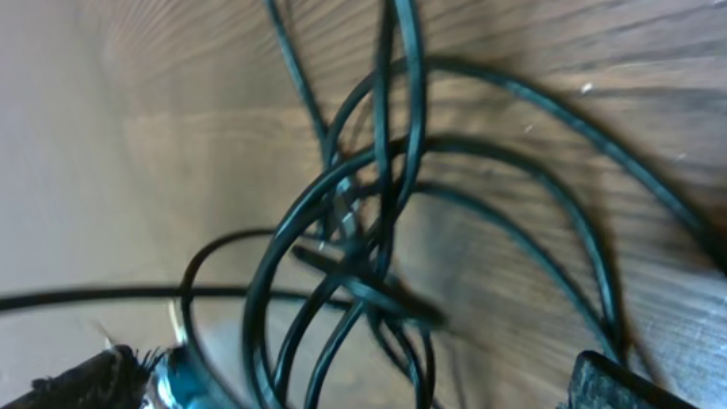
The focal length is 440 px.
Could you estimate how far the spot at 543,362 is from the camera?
14.4cm.
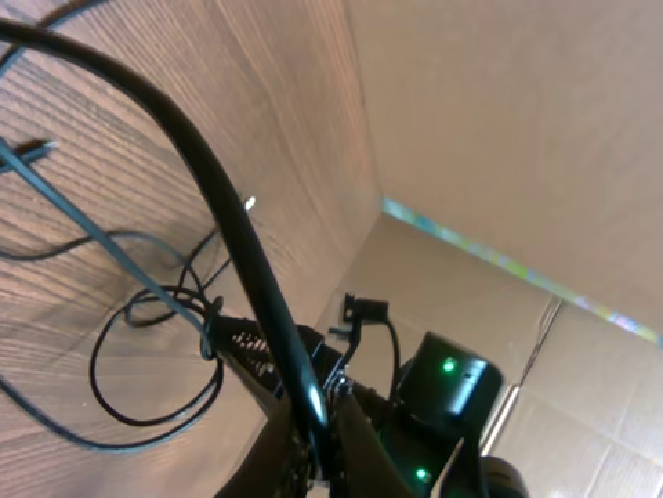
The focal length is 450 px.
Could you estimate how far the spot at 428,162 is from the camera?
76.4cm.
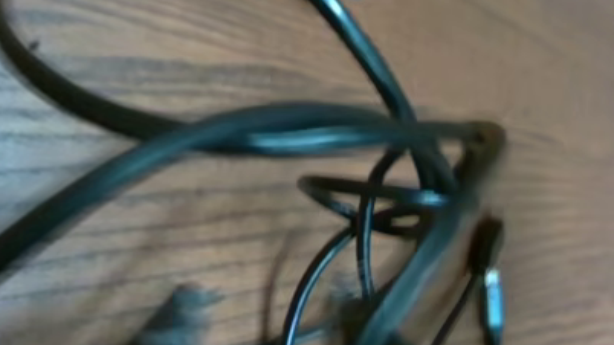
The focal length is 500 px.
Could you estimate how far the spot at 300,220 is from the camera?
20.0cm.
